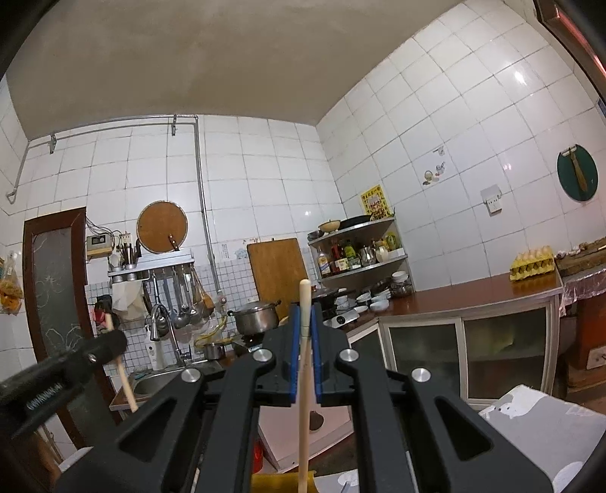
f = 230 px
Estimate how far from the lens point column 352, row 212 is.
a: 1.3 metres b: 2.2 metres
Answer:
b
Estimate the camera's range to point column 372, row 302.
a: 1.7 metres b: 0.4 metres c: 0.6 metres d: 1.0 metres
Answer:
a
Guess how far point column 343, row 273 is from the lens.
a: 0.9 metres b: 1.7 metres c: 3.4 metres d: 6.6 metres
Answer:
b
